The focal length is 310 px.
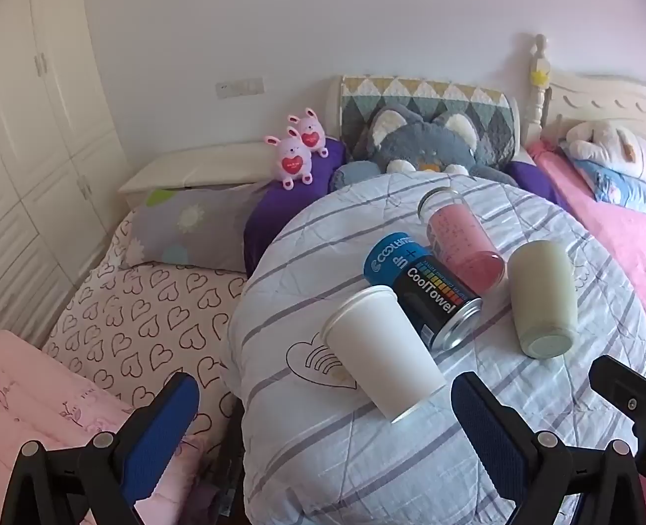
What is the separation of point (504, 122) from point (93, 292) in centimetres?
177.1

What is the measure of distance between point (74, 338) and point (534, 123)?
204.4cm

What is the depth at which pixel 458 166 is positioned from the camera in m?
0.898

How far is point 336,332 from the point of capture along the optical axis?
0.232 meters

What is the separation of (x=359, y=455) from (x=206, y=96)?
5.345 ft

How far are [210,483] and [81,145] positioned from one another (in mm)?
1856

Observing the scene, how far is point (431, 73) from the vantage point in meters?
1.037

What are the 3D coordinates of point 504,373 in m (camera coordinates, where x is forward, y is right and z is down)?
(0.237, 0.172, 0.101)

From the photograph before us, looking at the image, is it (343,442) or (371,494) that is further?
(343,442)

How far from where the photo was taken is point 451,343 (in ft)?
0.827

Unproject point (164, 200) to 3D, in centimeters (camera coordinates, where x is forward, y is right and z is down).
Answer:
(114.3, -66.4, -27.2)

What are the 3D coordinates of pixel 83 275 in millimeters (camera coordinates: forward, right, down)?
(1431, -1446, 43)

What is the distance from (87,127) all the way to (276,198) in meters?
1.543

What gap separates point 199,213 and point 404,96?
873 millimetres

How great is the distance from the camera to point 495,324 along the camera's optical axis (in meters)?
0.281

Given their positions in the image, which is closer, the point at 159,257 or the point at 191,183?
the point at 159,257

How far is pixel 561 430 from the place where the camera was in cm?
18.0

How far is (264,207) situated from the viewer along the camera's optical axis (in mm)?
758

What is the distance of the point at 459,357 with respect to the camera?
10.16 inches

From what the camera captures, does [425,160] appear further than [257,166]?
No

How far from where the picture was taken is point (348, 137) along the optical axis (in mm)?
1082

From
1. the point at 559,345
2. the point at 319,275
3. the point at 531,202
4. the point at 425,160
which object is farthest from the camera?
the point at 425,160

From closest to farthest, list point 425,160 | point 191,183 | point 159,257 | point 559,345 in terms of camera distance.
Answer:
point 559,345 < point 425,160 < point 159,257 < point 191,183
